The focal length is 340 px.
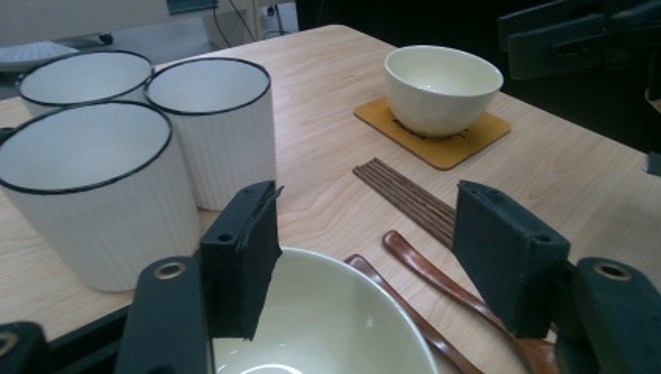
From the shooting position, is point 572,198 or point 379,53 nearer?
point 572,198

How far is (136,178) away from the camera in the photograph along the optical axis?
0.562 ft

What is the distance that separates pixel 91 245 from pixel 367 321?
15.2cm

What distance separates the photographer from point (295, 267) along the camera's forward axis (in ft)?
0.51

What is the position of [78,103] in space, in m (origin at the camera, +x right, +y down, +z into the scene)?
(-0.159, -0.053, 0.211)

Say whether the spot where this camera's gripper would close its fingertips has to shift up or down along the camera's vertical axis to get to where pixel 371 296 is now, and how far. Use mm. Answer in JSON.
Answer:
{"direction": "down", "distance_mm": 39}

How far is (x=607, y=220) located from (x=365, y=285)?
0.28m

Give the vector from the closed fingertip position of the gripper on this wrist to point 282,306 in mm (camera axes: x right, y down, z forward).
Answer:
(-33, 52, 54)

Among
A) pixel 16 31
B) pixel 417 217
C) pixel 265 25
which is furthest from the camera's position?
pixel 265 25

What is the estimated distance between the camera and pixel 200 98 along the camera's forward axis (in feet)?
0.90

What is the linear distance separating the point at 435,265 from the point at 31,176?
0.26 meters

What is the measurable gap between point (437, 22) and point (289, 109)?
1043 mm

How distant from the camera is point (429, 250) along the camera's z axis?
262 mm

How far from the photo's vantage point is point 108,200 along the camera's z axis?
0.17 meters

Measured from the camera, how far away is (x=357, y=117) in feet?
1.30

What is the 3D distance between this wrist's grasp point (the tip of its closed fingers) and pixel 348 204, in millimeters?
179

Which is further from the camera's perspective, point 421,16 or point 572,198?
point 421,16

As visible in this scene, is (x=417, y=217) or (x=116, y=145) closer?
(x=116, y=145)

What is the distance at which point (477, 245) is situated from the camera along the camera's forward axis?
0.284 feet

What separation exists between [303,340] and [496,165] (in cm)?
26.9

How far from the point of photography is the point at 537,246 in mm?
67

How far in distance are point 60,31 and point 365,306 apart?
1514 mm

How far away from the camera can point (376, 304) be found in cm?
14.4

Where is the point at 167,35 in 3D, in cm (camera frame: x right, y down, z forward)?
(-97.1, -90.1, 199.1)

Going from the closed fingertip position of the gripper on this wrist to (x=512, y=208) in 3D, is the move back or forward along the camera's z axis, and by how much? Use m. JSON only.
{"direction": "back", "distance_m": 0.033}

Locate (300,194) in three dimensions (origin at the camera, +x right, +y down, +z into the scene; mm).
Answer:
(-28, 6, 300)

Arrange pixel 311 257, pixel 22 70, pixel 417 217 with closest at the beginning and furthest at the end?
1. pixel 311 257
2. pixel 417 217
3. pixel 22 70
